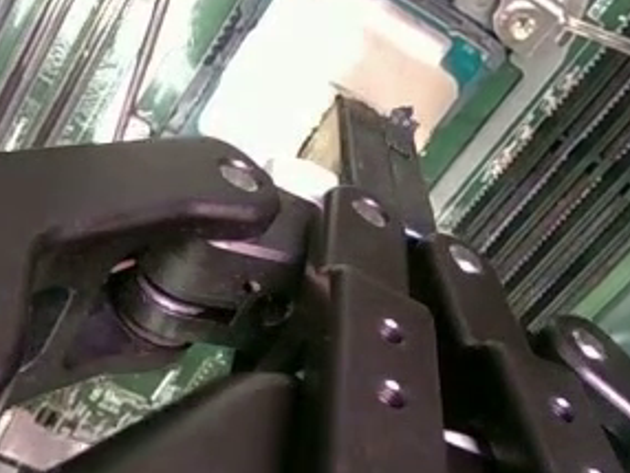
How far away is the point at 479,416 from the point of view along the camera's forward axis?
0.326 feet

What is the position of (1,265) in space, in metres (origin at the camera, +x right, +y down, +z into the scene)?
(-0.028, 0.003, 0.077)

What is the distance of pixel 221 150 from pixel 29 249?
0.040 metres

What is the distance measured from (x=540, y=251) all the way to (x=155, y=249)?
0.123m

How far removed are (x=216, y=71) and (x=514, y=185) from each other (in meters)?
0.070

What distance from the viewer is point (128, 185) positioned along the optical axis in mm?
98

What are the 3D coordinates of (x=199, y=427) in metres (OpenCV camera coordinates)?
(-0.010, 0.017, 0.077)

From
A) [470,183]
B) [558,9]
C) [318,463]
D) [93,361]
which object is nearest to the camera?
[318,463]

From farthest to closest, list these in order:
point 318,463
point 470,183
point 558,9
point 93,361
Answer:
point 470,183
point 558,9
point 93,361
point 318,463

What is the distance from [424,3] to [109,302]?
0.306 feet

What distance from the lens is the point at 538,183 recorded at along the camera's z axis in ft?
0.649

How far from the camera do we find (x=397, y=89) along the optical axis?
176mm

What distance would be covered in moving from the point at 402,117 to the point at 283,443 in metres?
0.107

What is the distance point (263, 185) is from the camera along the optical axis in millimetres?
114

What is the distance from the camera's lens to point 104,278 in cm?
10.2

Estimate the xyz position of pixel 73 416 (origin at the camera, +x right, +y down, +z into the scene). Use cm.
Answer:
(-6.5, 4.9, 23.5)

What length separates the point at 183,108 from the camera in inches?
7.17

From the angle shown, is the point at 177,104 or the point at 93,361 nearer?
the point at 93,361

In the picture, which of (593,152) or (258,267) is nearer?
(258,267)

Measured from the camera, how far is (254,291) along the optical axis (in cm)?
11.3

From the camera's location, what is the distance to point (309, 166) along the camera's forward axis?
140mm

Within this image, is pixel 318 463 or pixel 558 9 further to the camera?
pixel 558 9

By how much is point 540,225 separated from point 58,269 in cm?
13.6
